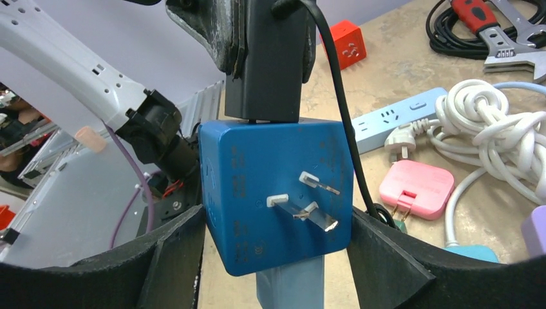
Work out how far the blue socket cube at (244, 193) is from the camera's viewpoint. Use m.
0.101 m.
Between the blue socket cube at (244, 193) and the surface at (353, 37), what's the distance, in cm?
46.9 cm.
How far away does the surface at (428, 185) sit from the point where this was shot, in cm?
28.6 cm.
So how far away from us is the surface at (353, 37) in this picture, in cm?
48.7 cm.
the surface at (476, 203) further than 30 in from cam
Nope.
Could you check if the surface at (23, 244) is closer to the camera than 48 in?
Yep.
